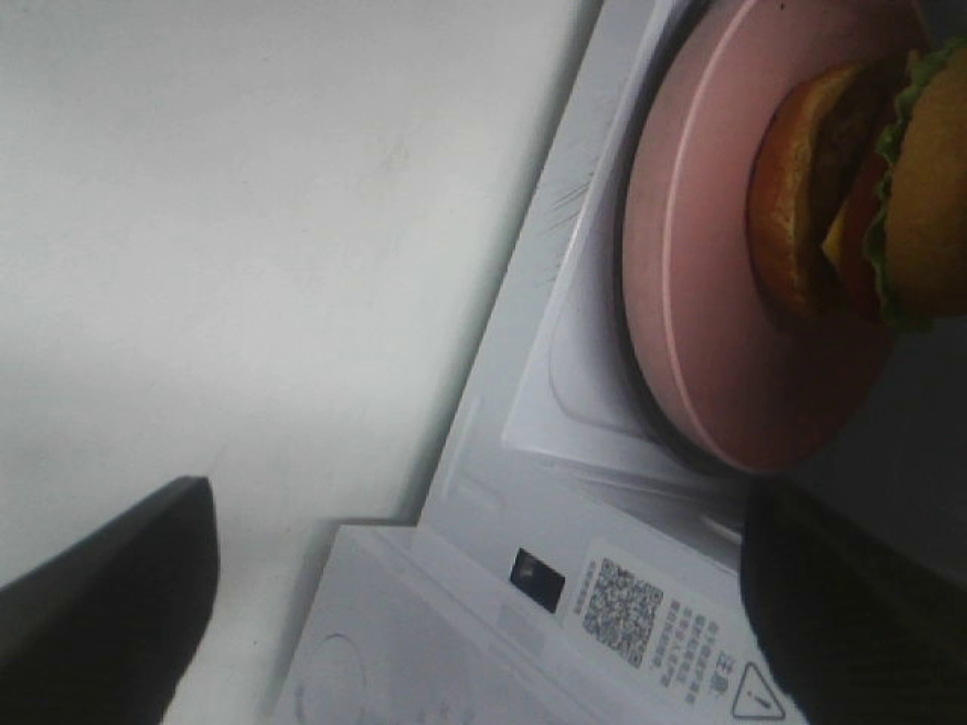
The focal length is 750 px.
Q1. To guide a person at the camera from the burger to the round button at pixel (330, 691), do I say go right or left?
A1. left

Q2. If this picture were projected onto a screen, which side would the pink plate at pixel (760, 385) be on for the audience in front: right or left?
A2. right

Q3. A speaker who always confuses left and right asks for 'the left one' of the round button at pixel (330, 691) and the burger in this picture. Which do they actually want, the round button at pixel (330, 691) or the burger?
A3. the burger

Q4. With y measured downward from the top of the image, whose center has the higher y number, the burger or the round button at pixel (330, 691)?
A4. the round button

